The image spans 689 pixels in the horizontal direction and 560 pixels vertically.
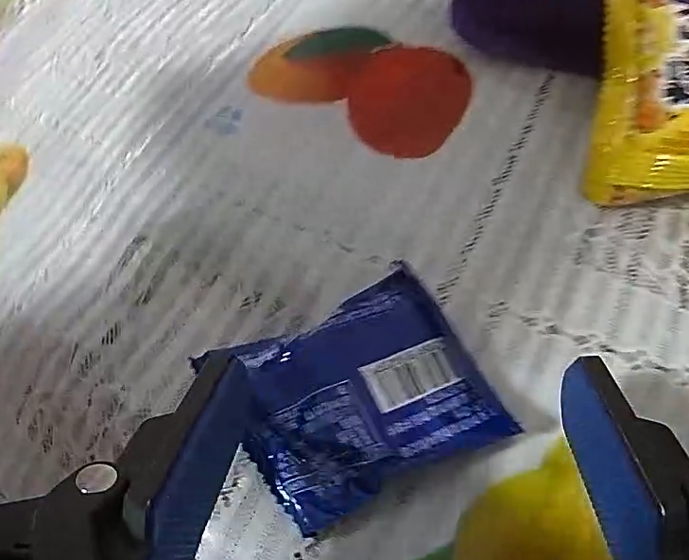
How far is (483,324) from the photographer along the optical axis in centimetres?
15.1

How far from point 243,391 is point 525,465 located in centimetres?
7.0

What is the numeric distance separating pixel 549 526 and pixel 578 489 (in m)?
0.012

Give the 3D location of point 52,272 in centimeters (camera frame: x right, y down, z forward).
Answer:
(-10.0, 0.0, 18.1)

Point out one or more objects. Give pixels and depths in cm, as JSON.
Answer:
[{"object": "counter", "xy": [166, 138], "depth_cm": 20.0}]

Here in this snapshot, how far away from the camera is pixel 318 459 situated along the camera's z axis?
12.6 centimetres

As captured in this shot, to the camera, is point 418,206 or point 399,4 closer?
point 418,206

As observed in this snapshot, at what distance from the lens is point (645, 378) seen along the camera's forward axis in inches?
5.34

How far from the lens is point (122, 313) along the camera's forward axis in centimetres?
16.9

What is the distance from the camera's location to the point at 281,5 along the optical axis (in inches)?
8.90

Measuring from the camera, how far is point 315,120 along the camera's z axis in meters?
0.192

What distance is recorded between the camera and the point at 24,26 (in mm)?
261

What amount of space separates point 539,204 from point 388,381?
73 mm

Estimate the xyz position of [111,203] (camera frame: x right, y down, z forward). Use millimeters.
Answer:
(-81, -25, 190)

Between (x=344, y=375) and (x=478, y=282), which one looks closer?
(x=344, y=375)

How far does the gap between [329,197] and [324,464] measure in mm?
84

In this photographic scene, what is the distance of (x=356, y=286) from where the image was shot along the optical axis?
162 millimetres

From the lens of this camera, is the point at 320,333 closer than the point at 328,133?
Yes
